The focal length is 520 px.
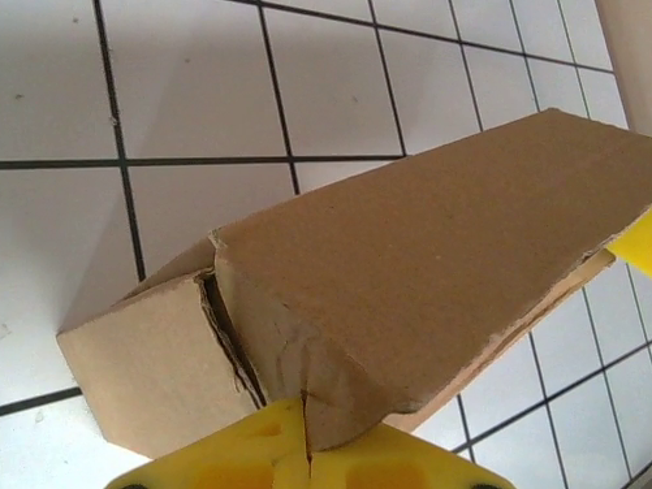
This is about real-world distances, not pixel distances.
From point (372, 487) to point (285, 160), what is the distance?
24.7 cm

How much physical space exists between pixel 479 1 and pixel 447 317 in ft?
1.511

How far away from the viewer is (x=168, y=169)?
10.06 inches

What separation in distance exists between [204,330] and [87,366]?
10.3cm

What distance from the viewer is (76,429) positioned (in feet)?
0.683

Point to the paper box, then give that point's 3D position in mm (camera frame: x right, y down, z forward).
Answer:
(426, 251), at (20, 1, 104)

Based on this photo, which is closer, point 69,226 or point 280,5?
point 69,226

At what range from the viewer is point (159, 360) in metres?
0.142

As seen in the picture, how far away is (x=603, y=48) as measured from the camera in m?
0.617

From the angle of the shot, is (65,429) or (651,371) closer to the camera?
(65,429)

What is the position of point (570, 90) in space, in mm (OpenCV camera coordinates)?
(253, -160, 545)

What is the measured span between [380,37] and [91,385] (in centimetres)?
30.3

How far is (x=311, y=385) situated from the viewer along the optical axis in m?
0.087

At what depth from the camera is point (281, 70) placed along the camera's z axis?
0.313 m

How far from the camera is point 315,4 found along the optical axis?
341 mm

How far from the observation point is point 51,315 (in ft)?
0.691

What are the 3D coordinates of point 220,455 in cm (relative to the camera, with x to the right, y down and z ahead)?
(-1.5, 3.0, 7.1)

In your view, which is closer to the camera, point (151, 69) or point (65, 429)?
point (65, 429)
